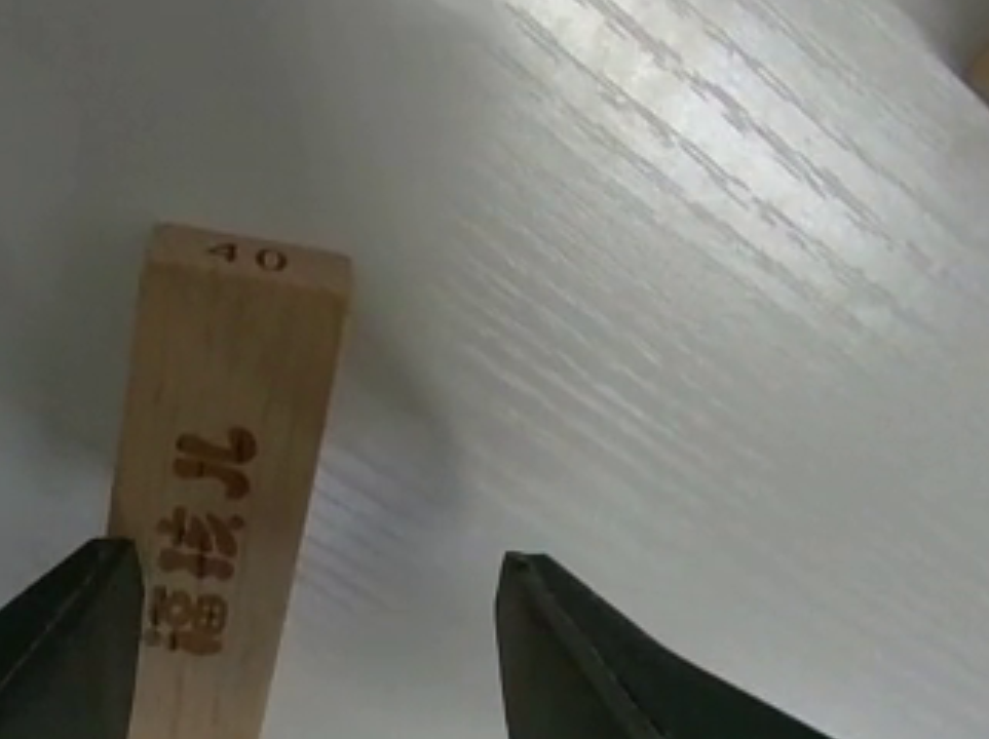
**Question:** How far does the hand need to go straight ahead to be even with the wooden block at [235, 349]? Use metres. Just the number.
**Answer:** 0.017

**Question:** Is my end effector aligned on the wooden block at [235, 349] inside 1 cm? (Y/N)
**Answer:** N

